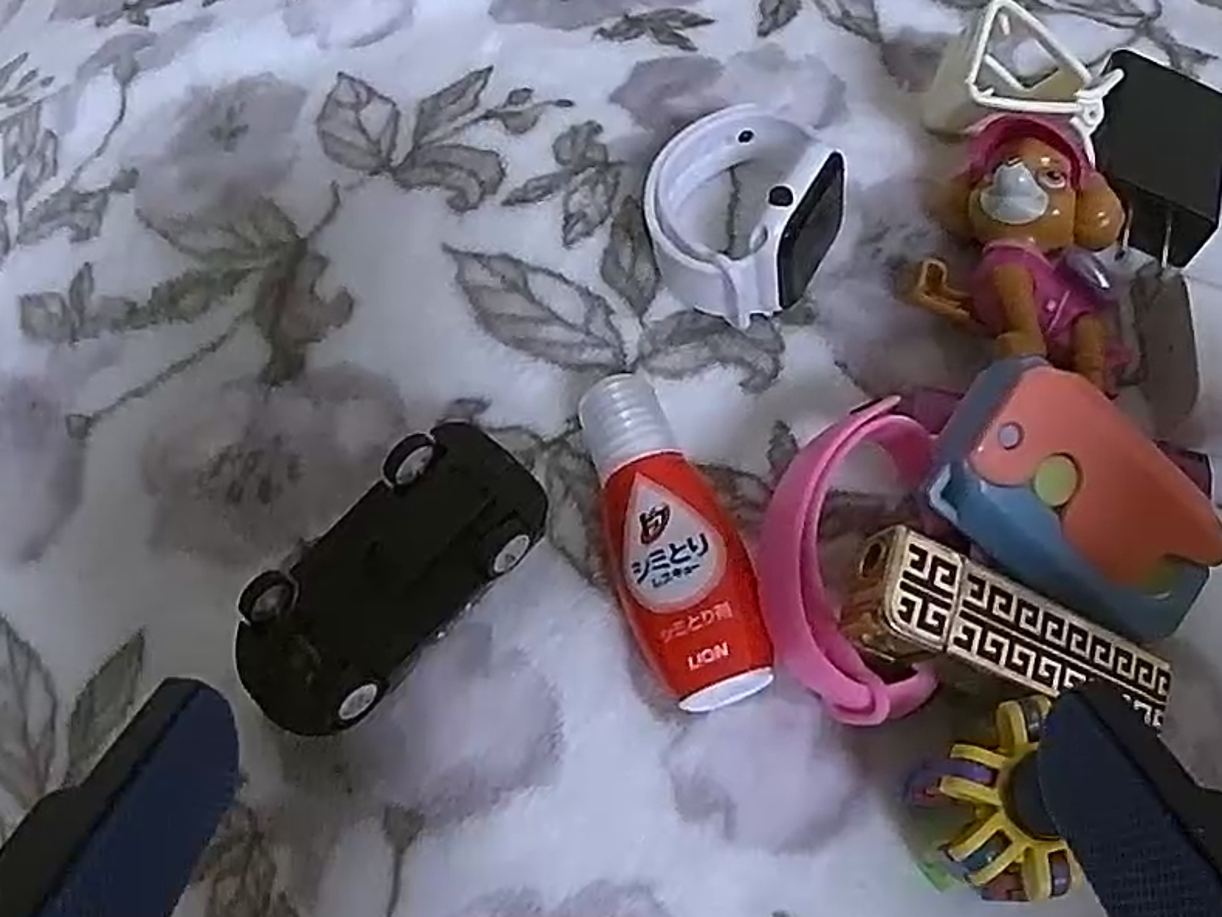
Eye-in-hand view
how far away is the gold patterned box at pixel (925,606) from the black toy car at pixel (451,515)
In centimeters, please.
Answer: Best guess: 9.4 centimeters.
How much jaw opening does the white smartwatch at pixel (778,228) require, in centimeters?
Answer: Around 5.0 centimeters across.
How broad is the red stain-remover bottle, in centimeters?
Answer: I'd say 2.6 centimeters.
